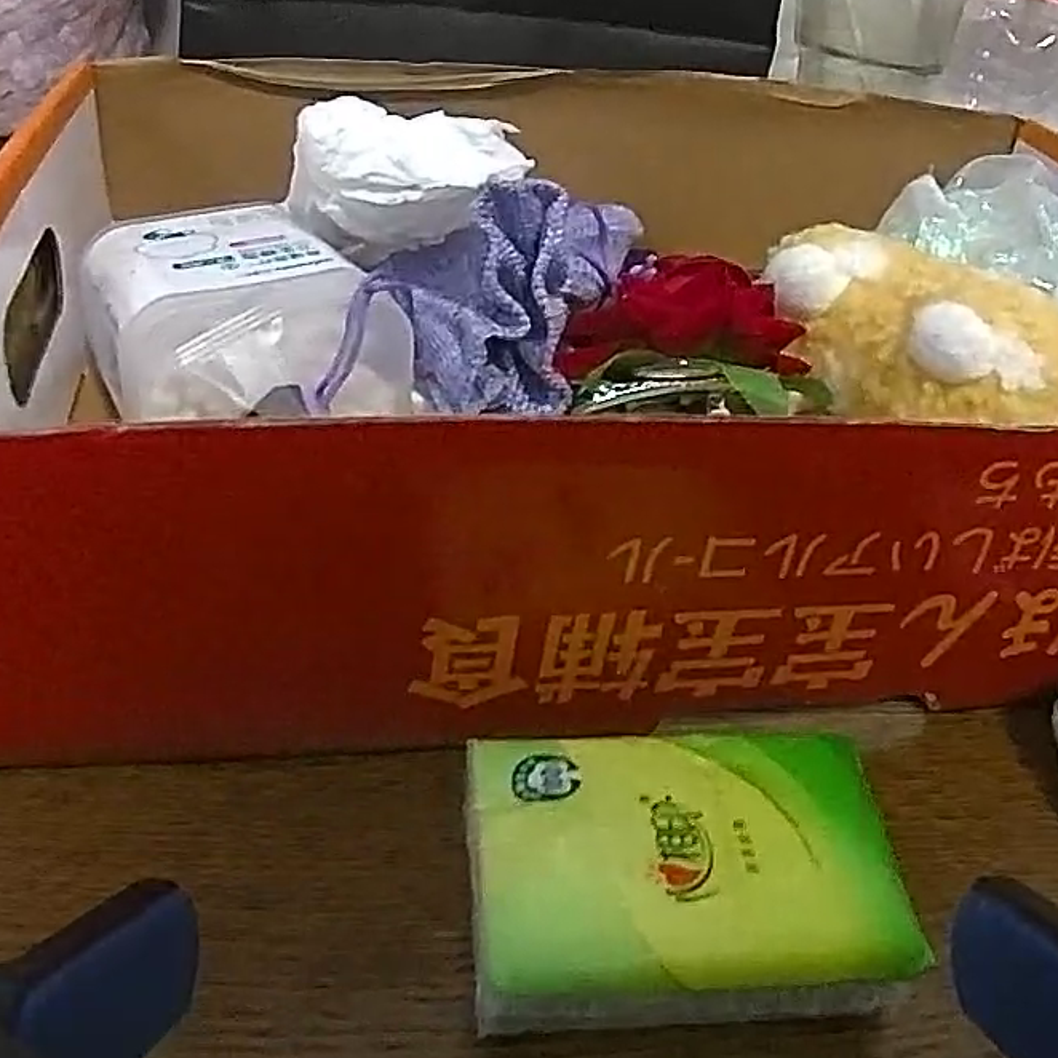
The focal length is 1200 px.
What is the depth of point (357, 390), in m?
0.26
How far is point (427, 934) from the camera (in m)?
0.18
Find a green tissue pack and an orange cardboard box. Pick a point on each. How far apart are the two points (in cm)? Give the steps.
Green tissue pack: at (694, 878), depth ≈ 17.3 cm
Orange cardboard box: at (187, 588), depth ≈ 17.9 cm
Gap in the image plane ≈ 8.9 cm
Depth gap = 17.9 - 17.3 = 0.6 cm
Straight-line distance = √(gap in the image plane² + depth gap²) = √(8.9² + 0.6²) = 8.9 cm
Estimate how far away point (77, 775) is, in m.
0.20
